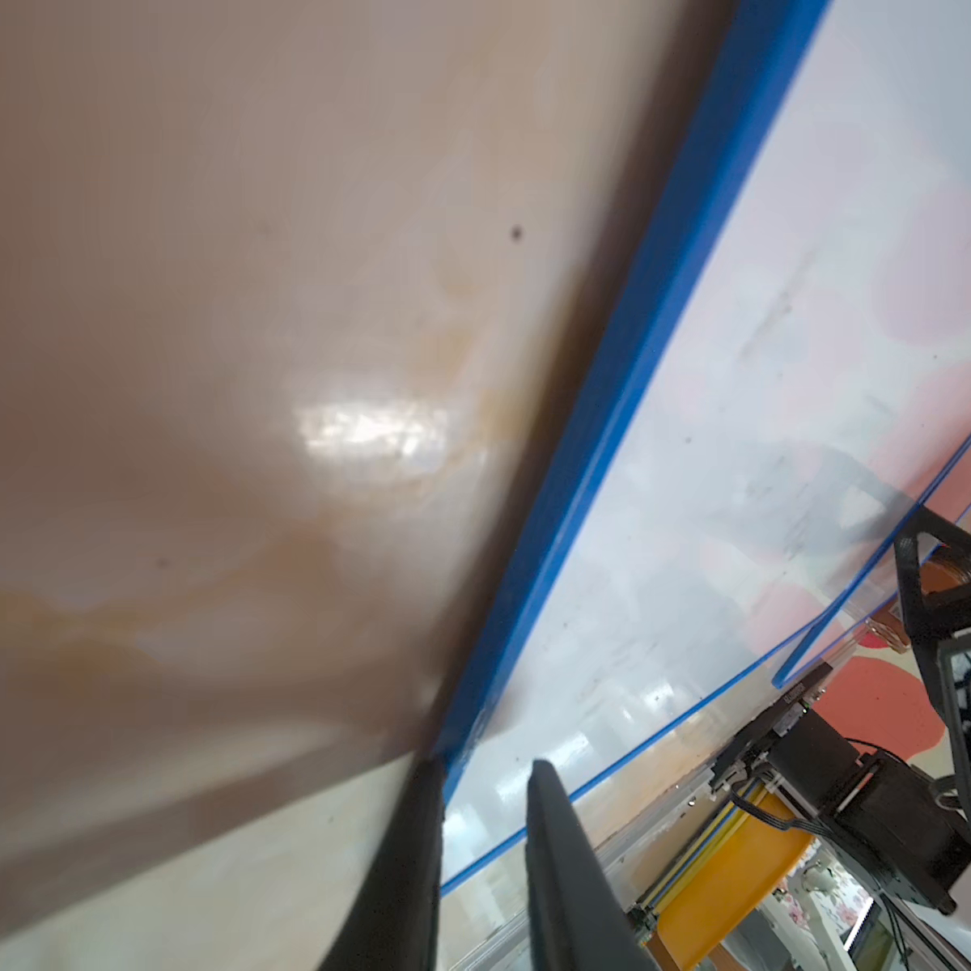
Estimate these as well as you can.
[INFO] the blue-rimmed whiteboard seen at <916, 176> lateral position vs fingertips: Right by 58 millimeters
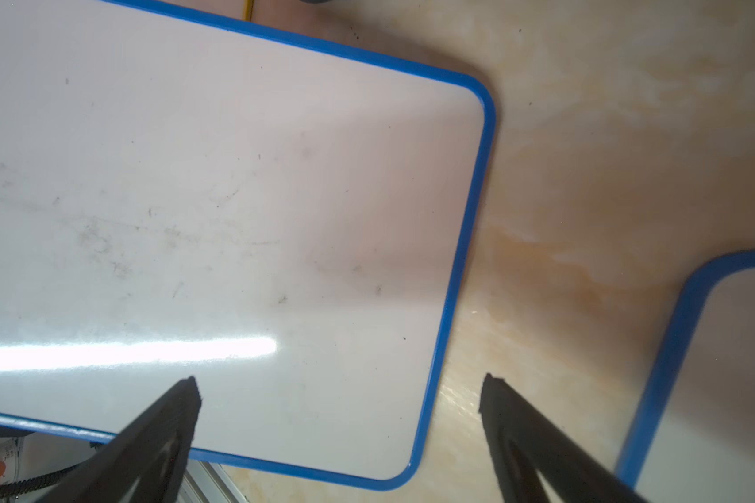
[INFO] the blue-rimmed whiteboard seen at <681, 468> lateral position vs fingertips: Right by 132 millimeters
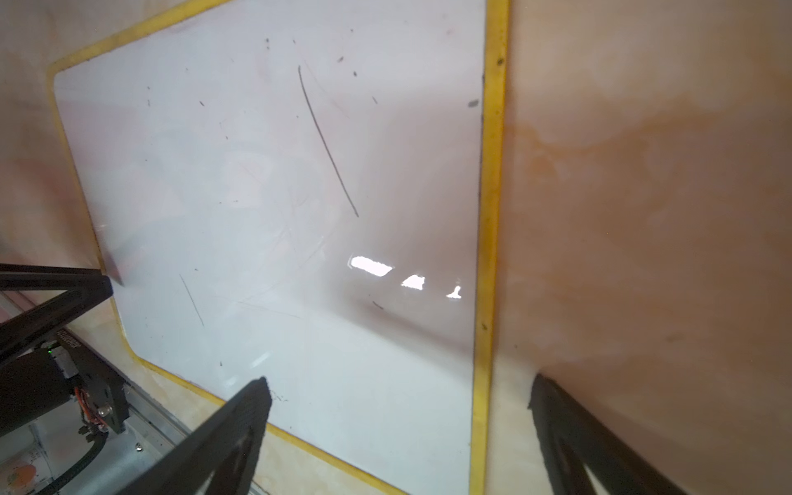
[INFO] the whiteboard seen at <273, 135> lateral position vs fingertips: Left by 53 millimeters
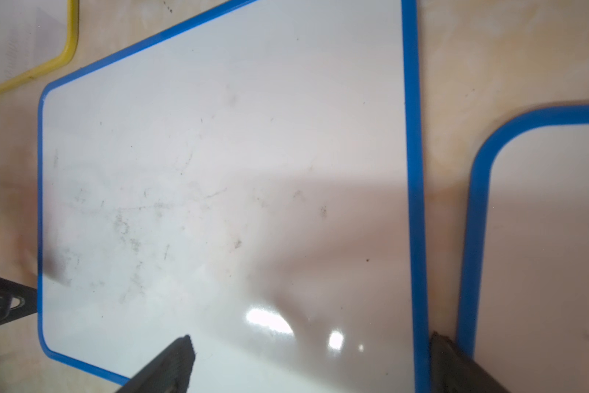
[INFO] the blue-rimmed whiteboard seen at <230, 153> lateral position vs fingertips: Left by 44 millimeters
